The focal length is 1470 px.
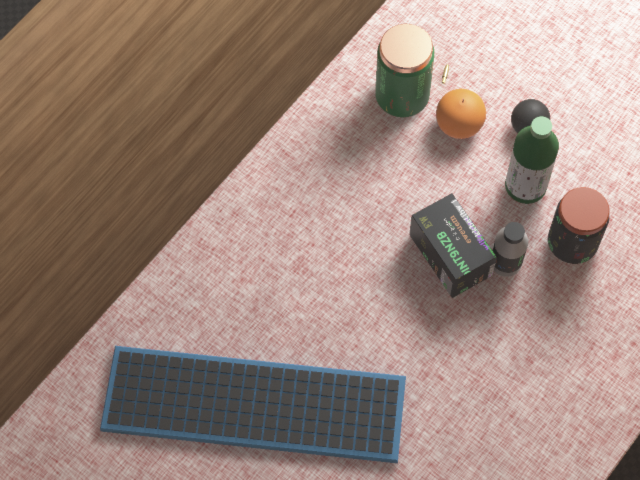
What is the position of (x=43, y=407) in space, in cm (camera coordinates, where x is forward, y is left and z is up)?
(215.5, 40.6, -24.6)

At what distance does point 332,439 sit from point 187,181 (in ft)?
2.87

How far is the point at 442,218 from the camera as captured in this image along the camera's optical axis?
7.189 feet

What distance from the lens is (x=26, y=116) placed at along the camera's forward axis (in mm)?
2160

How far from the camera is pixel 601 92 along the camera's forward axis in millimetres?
2360

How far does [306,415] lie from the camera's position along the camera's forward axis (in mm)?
2128

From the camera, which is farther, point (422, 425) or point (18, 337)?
point (18, 337)

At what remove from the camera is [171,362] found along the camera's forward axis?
216.3 cm

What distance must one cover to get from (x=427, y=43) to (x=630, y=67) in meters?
0.37

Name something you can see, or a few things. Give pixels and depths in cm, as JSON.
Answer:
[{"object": "jar", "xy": [578, 225], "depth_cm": 213.5}, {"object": "bottle", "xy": [510, 249], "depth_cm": 215.2}]

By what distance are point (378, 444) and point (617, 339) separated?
39.6cm

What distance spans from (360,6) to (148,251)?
68.5cm

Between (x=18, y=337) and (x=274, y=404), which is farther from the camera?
(x=18, y=337)

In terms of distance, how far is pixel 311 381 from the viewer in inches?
84.61

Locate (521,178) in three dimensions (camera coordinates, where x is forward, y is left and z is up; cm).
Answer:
(221.2, -30.4, 9.3)

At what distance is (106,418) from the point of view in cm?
213.2

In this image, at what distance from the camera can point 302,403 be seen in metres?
2.14

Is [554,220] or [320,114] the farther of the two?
[320,114]
